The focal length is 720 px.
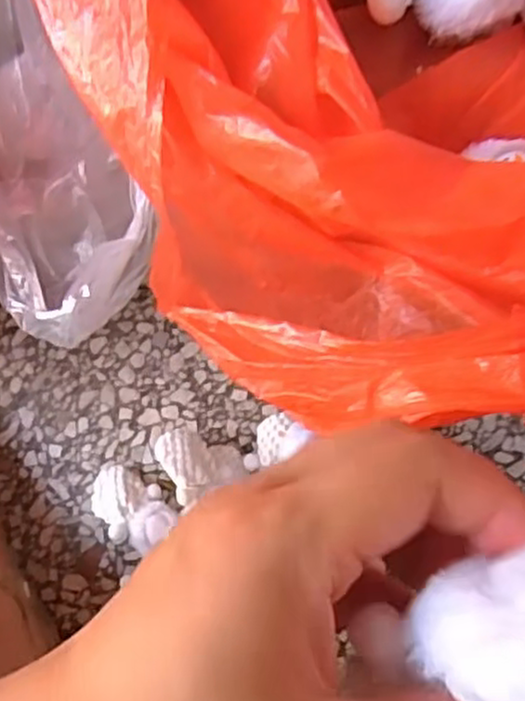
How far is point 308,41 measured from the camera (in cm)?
23.7

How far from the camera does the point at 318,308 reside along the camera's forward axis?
0.257 meters

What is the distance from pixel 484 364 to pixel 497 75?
0.460ft

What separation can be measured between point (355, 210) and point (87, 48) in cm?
10.0

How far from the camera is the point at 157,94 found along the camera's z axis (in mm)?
228

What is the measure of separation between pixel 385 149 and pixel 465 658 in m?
0.157

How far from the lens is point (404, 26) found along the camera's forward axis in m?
0.274

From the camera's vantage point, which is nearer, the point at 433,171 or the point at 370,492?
the point at 370,492

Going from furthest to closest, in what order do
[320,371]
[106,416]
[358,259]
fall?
[106,416], [358,259], [320,371]

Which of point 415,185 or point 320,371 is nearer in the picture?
point 320,371

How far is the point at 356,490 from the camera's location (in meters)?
0.137

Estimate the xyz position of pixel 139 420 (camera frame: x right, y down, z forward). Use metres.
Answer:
(-0.101, 0.058, 0.589)

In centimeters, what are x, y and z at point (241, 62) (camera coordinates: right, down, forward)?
(-0.7, -9.6, 25.0)

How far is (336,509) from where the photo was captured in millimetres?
134

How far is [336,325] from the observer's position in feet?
0.832

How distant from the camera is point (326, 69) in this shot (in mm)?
237

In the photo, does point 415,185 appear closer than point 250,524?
No

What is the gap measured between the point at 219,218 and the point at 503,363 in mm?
110

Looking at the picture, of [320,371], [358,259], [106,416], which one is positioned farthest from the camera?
[106,416]

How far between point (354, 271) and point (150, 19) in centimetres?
10.1

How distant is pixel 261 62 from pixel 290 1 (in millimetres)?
19

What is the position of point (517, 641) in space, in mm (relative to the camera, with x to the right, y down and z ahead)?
(46, 52, 128)

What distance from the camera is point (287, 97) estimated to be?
242 millimetres
